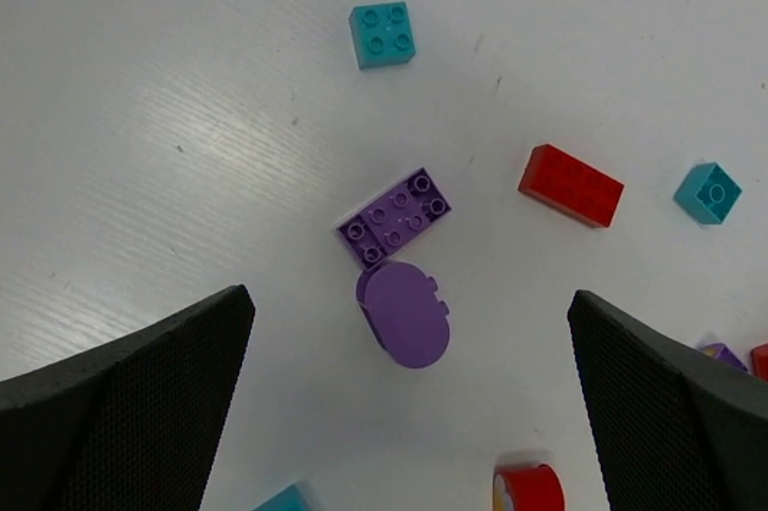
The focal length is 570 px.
How far apart are the jaw tips and the teal square at [382, 35] in inches? A rough figure will do. Answer: Around 9 in to the teal square at [382, 35].
Please say distance from gripper finger tip until the teal brick at [709, 193]. [inches] A rough figure will do. Answer: That's about 12 in.
Please estimate how far the purple studded lego at [414, 203] lies ahead of the gripper tips along its pointing axis. [inches] A rough figure will do. Answer: Looks like 5 in.
